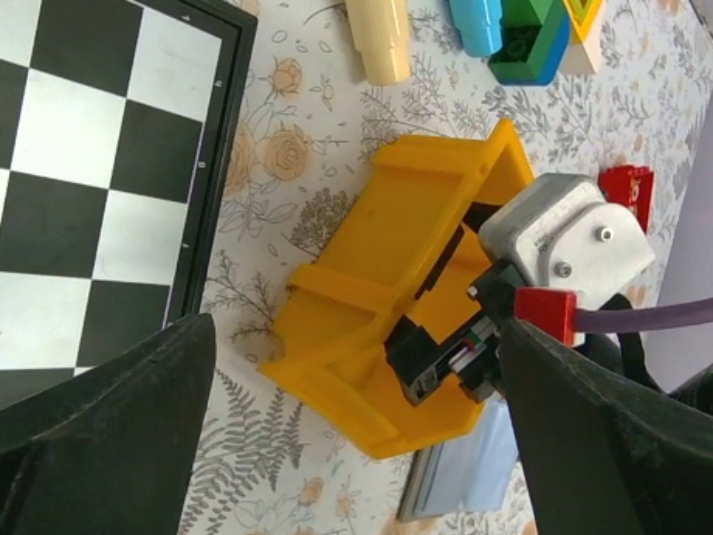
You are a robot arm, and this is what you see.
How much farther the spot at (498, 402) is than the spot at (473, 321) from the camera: 27 cm.
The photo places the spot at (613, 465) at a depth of 8 cm.
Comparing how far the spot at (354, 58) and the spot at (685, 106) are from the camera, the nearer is the spot at (354, 58).
